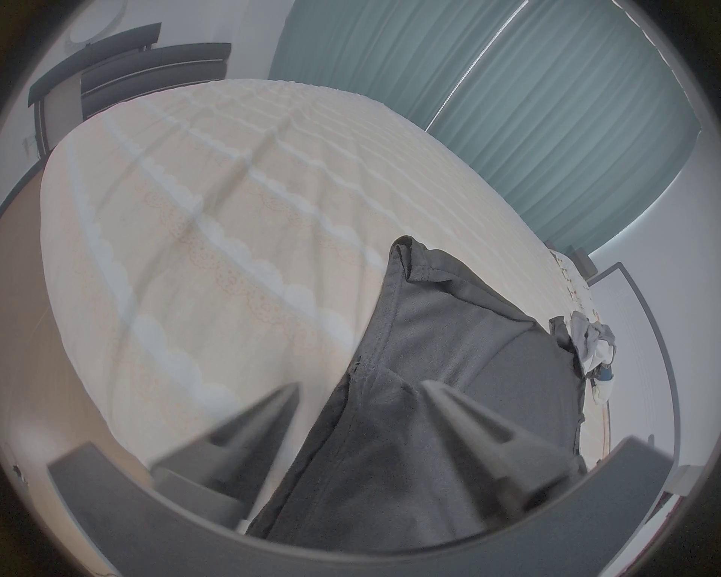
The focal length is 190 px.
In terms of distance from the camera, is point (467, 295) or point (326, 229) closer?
point (326, 229)

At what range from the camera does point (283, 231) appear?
144 mm

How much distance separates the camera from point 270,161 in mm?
178

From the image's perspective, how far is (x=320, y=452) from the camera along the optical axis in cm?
7.7

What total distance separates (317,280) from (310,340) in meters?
0.044

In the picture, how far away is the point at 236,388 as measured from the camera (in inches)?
3.29

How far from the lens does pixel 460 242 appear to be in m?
0.273

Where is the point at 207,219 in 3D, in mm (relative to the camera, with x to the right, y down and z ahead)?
(-114, -52, 117)

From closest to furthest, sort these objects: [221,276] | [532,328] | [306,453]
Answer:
[306,453] < [221,276] < [532,328]

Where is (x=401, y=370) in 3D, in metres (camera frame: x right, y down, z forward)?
(0.027, 0.054, 0.122)

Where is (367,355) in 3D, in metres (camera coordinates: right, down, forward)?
(0.005, 0.041, 0.117)

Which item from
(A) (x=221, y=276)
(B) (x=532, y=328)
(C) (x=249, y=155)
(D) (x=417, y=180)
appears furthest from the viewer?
(D) (x=417, y=180)

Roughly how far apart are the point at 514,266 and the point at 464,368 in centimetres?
35.7

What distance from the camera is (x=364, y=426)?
9.2 centimetres

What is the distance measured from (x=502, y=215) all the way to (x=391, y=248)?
648 mm

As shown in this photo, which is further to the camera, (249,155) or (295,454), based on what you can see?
(249,155)

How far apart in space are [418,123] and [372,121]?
1.097m

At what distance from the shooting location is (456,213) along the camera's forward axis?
32.8 cm

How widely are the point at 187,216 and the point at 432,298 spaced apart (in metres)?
0.211

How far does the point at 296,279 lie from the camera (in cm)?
13.0

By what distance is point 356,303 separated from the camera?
14.1cm

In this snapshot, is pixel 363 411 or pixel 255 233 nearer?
pixel 363 411

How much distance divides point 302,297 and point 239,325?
0.043 metres
